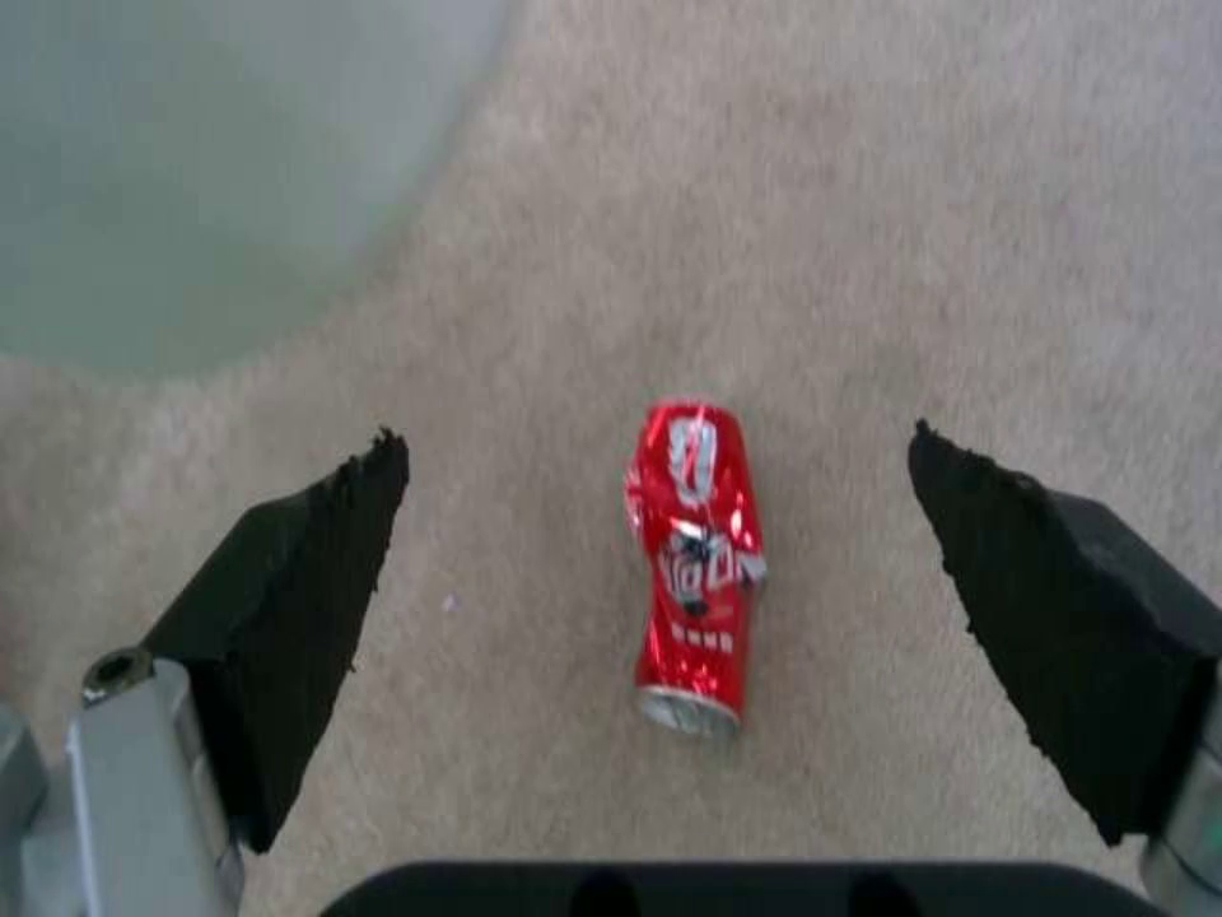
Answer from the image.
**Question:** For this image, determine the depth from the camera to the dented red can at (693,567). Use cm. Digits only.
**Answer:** 31.4

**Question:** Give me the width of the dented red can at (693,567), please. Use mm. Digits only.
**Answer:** 61

